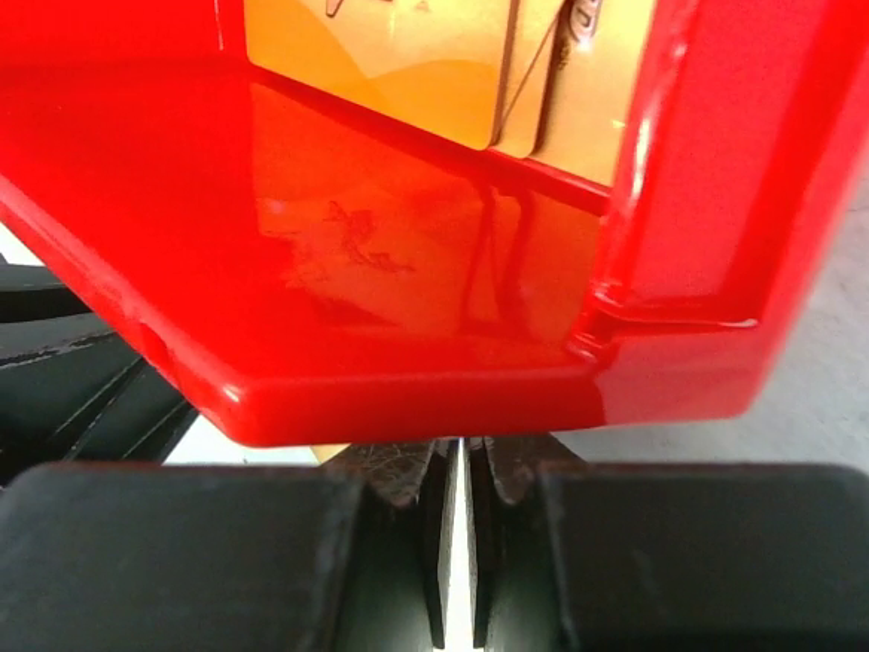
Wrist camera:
Does the gold credit card at (395, 27) lie closer than 30 millimeters to the tips of the claw? Return JSON.
Answer:
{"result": false}
